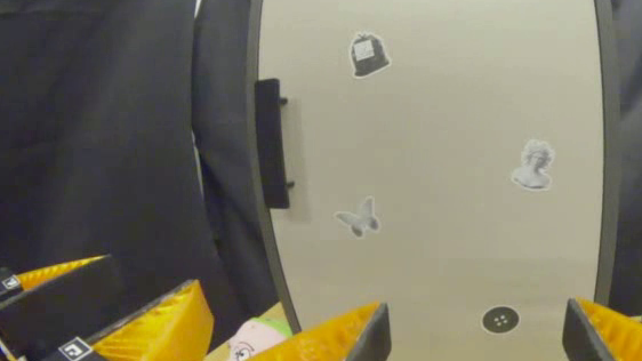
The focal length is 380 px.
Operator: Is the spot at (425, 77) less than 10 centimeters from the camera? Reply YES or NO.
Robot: NO
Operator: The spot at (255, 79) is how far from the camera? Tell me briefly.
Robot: Estimated at 39.6 centimeters.
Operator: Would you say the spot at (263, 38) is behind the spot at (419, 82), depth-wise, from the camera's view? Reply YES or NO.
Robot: YES
